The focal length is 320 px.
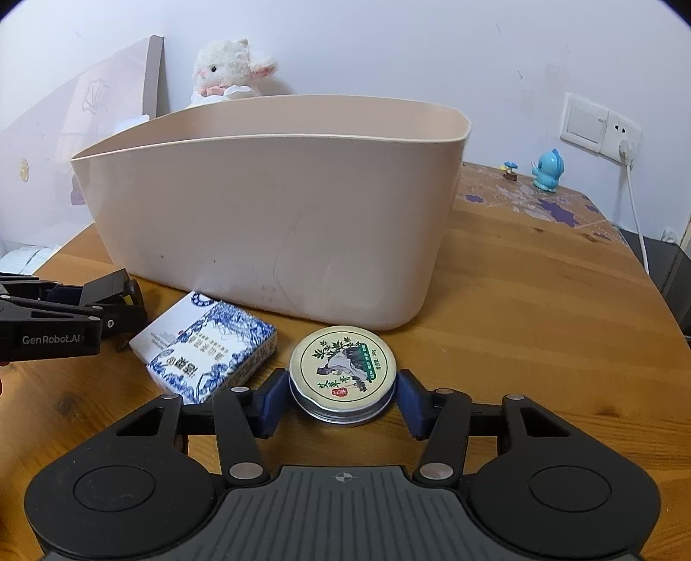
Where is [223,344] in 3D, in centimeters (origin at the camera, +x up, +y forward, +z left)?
(-2.1, 16.3, 6.4)

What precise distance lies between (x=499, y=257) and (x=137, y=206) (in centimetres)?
29.0

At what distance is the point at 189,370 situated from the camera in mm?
148

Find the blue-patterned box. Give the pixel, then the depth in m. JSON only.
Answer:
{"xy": [211, 354], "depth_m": 0.157}

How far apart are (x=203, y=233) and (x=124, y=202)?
0.227ft

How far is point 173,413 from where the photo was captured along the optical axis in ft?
0.254

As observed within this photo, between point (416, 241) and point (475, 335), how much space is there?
8.8 centimetres

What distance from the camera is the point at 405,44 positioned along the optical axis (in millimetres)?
393

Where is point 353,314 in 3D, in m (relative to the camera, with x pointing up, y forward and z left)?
(-0.006, 0.182, -0.005)

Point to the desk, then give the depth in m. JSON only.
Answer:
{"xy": [539, 311], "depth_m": 0.215}

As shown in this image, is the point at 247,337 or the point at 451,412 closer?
the point at 451,412

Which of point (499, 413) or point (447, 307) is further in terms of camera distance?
point (447, 307)

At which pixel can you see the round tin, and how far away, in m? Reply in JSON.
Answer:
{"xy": [343, 373], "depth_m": 0.136}

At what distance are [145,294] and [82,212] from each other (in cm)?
76.4

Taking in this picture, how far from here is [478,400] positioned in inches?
6.36

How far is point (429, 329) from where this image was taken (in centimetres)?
20.2

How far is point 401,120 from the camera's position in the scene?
0.267 m

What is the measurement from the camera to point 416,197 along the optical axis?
0.129 meters

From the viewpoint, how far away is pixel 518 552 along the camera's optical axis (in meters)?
0.034

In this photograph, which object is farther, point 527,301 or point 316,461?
point 527,301

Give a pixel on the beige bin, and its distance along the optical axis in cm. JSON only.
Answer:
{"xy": [277, 215], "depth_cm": 14.4}
